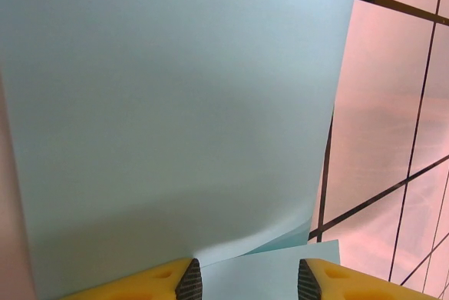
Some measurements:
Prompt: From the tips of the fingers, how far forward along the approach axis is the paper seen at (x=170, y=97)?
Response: 0.006 meters

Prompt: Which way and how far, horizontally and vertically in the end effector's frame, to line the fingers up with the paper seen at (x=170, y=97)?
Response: left by 0.020 meters, up by 0.053 meters

